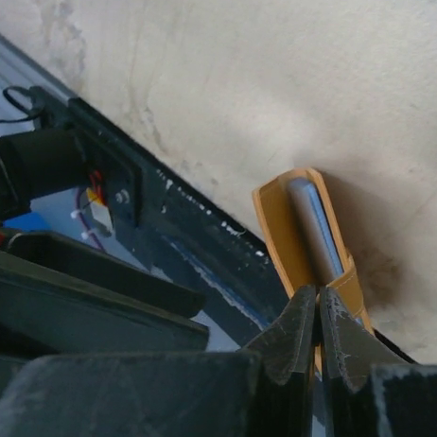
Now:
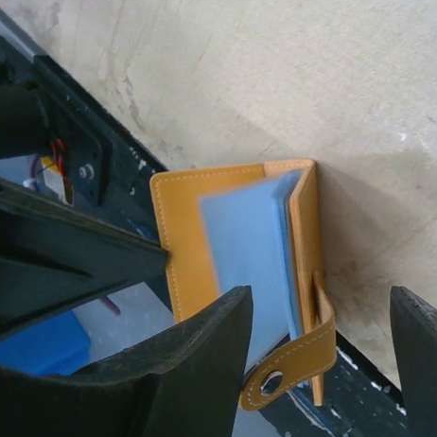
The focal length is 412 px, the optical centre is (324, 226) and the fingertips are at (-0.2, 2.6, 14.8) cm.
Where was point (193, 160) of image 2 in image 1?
[212, 174]
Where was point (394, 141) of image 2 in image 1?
[384, 131]
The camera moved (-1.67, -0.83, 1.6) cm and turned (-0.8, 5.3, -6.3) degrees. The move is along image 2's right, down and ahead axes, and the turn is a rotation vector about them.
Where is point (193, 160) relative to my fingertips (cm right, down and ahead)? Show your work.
Match in image 1: (212, 174)
Lens distortion: small
Corrected for the turn = (212, 174) rotated by (0.8, -5.3, 6.3) degrees = (177, 152)
Disparity in x = 177 - 193 = -16 px
Pixels from centre = 177 - 324 = -147 px
Depth = (focal length * move right - pixels from centre * move ahead) / disparity = (412 * (-1.67) - (-147) * 1.6) / (-16) = (-688.04 - (-235.2)) / (-16) = -452.84 / (-16) = 28.3 cm
Right of the camera = (x - centre x) * depth / focal length = (193 - 324) * 28.3 / 412 = -9.0 cm
Down from the camera = (y - centre y) * depth / focal length = (160 - 226) * 28.3 / 412 = -4.5 cm
From the fingertips = (right, down, depth) - fingertips = (-9.0, -4.5, 28.3) - (-0.2, 2.6, 14.8) = (-8.8, -7.1, 13.5) cm
Between the fingers? no
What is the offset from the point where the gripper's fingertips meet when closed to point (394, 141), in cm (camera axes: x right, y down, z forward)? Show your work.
Match in image 1: (384, 131)
Lens distortion: small
Corrected for the turn = (384, 131) rotated by (0.8, -5.3, 6.3) degrees = (356, 131)
Disparity in x = 356 - 394 = -38 px
Pixels from centre = 356 - 324 = 32 px
Depth = (focal length * move right - pixels from centre * move ahead) / disparity = (412 * (-1.67) - 32 * 1.6) / (-38) = (-688.04 - 51.2) / (-38) = -739.24 / (-38) = 19.5 cm
Right of the camera = (x - centre x) * depth / focal length = (394 - 324) * 19.5 / 412 = 3.3 cm
Down from the camera = (y - centre y) * depth / focal length = (141 - 226) * 19.5 / 412 = -4.0 cm
From the fingertips = (right, down, depth) - fingertips = (3.3, -4.0, 19.5) - (-0.2, 2.6, 14.8) = (3.5, -6.6, 4.7) cm
Between the fingers? no
